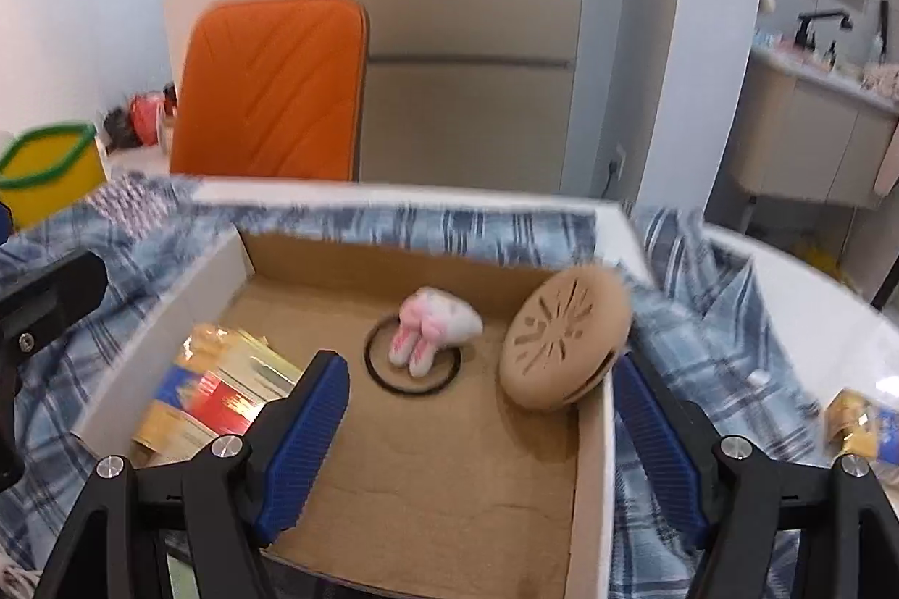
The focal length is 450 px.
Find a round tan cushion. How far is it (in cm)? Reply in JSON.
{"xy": [568, 333], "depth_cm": 20.7}
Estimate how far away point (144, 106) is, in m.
2.067
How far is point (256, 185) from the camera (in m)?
0.402
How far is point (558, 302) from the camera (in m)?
0.230
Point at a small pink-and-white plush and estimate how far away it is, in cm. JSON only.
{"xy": [439, 320], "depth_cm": 23.6}
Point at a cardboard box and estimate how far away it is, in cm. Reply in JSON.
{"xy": [459, 497], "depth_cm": 18.0}
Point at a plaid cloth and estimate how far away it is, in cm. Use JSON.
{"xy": [705, 330], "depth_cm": 23.9}
